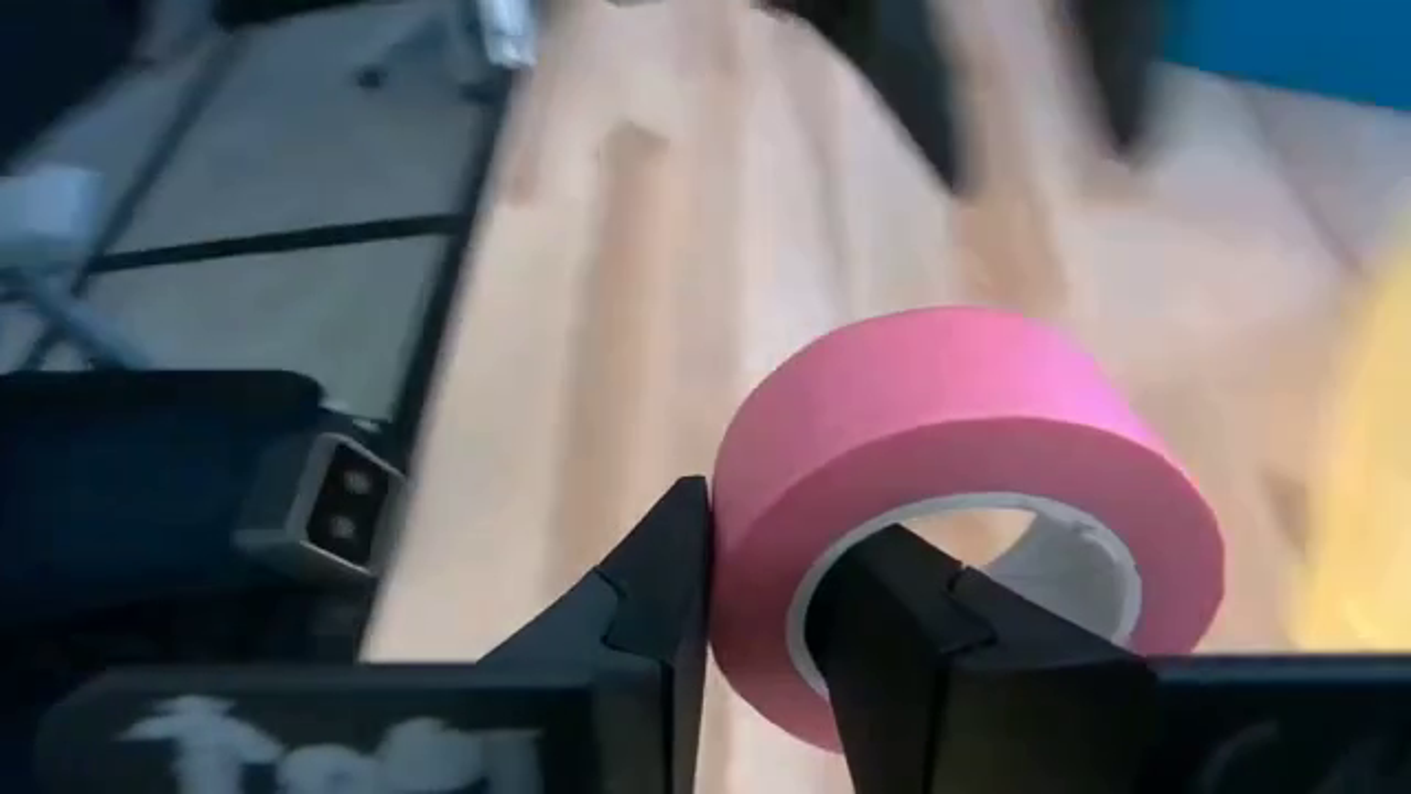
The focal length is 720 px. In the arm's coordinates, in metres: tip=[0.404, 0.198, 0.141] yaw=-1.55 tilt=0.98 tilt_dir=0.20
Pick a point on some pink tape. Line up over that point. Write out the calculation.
Pink tape: pixel (966, 477)
Going straight down, the gripper lands at: (772, 515)
Offset right in the picture ~ 0.025 m
Offset up in the picture ~ -0.010 m (as if seen from straight overhead; perspective puts the point's pixel above the landing spot)
Picture right, in the arm's axes = (cos(yaw), sin(yaw)) = (cos(-1.55), sin(-1.55)) = (0.021, -1.000)
Picture up, in the arm's axes = (-sin(yaw), cos(yaw)) = (1.000, 0.021)
Move = offset right * picture right + offset up * picture up = 0.025 * (0.021, -1.000) + (-0.010) * (1.000, 0.021) = (-0.009, -0.025) m
Target = tip + move = (0.404, 0.198) + (-0.009, -0.025) = (0.395, 0.173) m
Length of the move = sqrt((-0.009)**2 + (-0.025)**2) = 0.027 m
Lined up already (within 0.02 m)? 0.027 >= 0.02, so no
